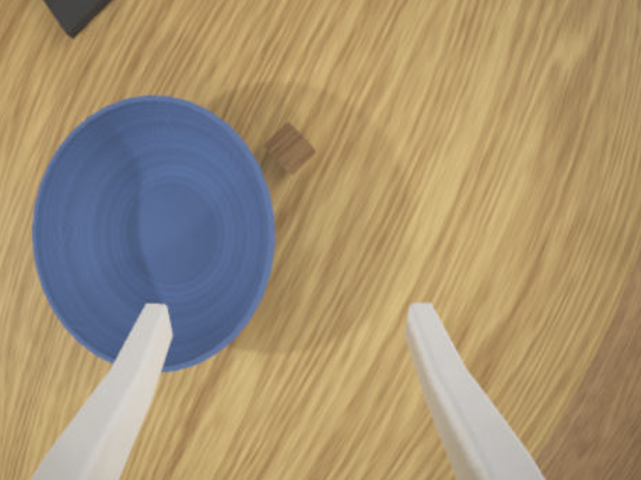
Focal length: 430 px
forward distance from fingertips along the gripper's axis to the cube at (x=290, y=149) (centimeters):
11.8
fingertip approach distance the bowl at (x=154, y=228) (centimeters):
12.5
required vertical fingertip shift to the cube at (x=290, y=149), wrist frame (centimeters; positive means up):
1.9
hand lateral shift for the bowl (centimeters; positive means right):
-8.0
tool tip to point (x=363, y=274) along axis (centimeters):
9.8
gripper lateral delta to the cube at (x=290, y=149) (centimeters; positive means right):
0.1
